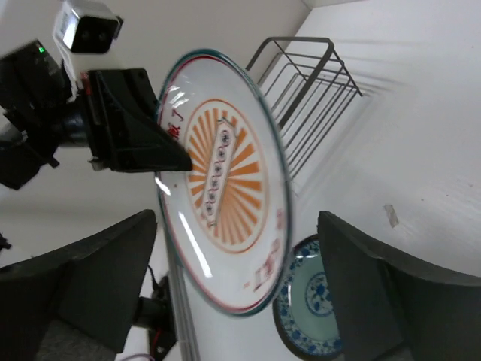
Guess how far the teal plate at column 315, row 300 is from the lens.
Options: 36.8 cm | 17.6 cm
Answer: 36.8 cm
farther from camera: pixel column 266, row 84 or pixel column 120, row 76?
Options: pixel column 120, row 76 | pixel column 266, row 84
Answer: pixel column 266, row 84
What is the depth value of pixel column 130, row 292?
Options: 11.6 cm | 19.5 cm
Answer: 11.6 cm
